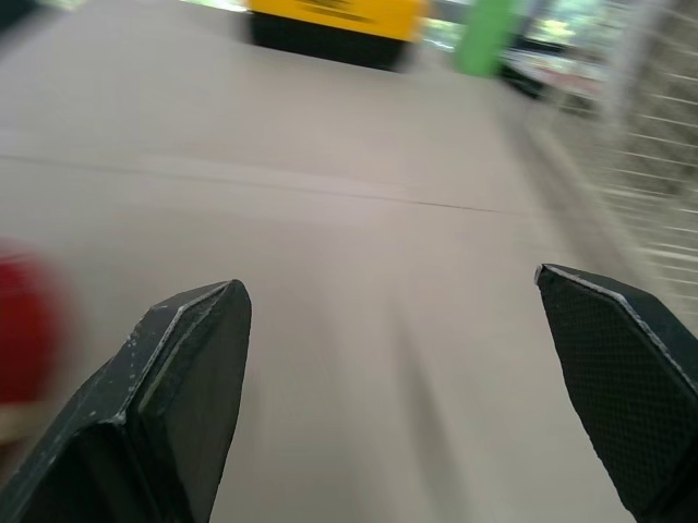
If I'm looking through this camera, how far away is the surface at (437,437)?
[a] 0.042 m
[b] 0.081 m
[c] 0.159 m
c
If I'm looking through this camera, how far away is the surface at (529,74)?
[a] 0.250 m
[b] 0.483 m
b
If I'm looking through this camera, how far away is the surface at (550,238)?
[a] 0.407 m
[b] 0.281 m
b
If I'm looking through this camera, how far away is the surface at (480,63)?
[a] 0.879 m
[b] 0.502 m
b
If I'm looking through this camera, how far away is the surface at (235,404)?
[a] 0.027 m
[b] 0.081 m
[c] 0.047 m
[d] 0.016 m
b
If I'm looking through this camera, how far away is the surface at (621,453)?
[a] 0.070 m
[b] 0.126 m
a
